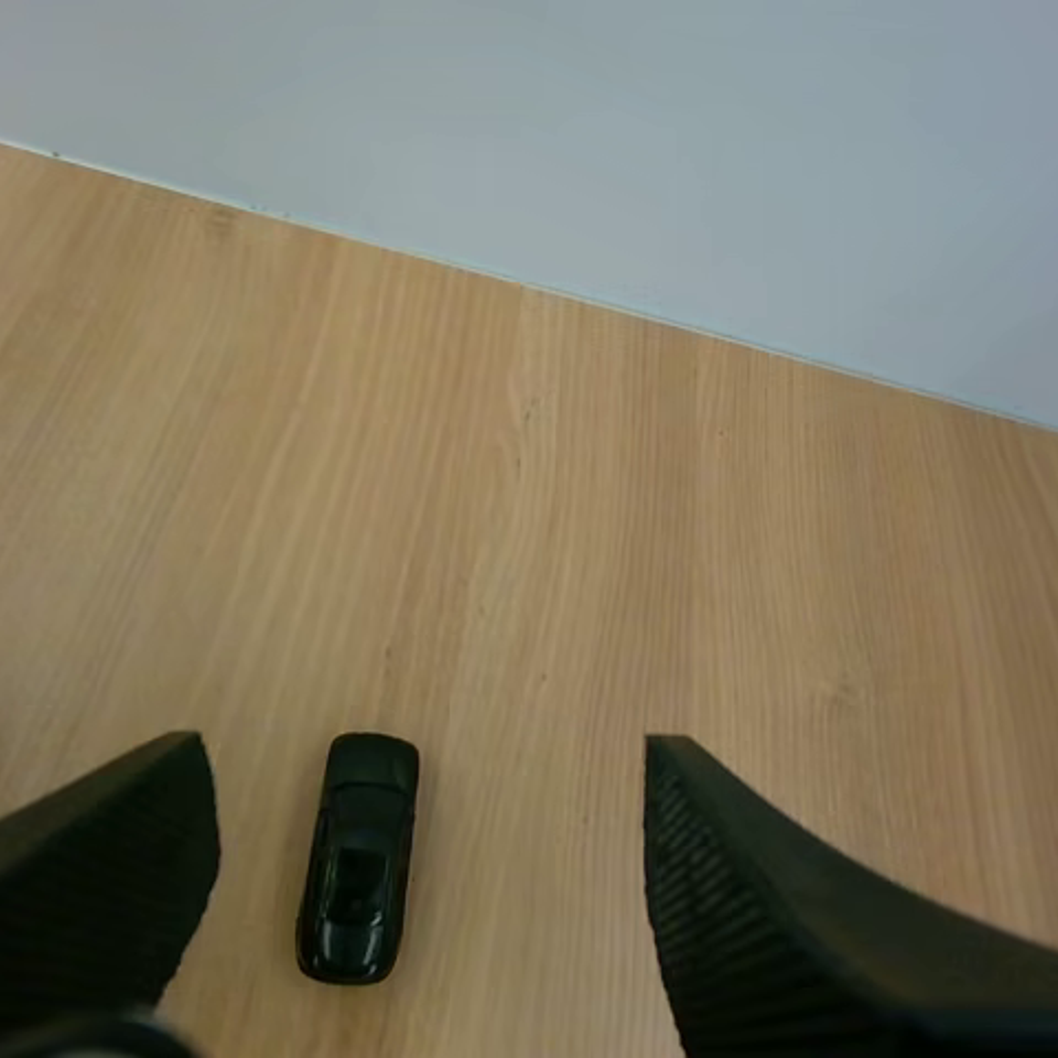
How long is the small glossy black toy car at x=355, y=882 physically, in centimetres?
Answer:
It comes to about 6.5 centimeters.
Judging by the image, how wide do you think the small glossy black toy car at x=355, y=882 is, in centimetres?
Answer:
Around 2.6 centimeters, I'd say.
Looking at this photo, what's the depth of the small glossy black toy car at x=355, y=882, in centimetres?
Answer:
The small glossy black toy car at x=355, y=882 sits about 22.4 centimeters away.
